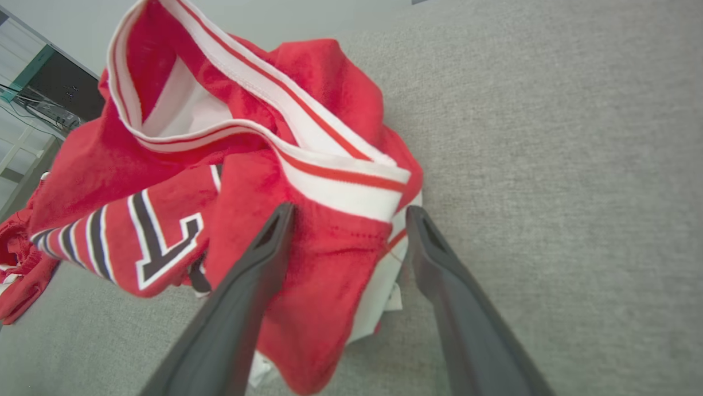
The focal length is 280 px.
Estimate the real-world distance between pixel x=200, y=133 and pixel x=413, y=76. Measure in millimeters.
144 mm.
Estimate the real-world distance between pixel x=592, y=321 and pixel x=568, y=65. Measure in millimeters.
131 mm.
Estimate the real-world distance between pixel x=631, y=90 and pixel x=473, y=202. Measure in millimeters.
91 mm.
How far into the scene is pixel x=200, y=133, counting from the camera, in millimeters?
127 mm.
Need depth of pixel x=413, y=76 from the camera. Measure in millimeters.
197 mm.
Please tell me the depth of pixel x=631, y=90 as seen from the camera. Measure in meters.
0.126 m.
